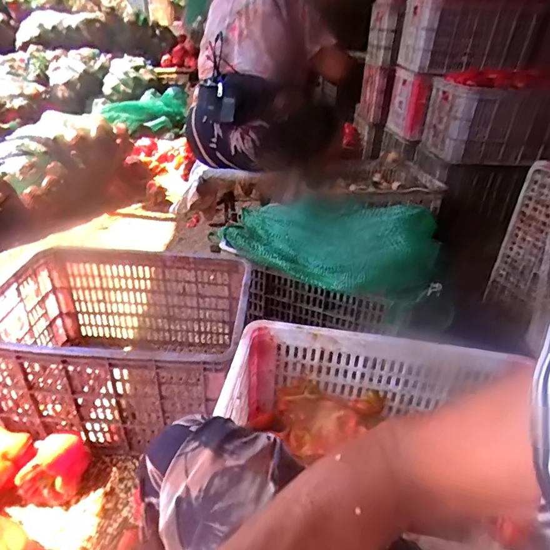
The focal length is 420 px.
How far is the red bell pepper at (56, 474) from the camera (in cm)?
79.6
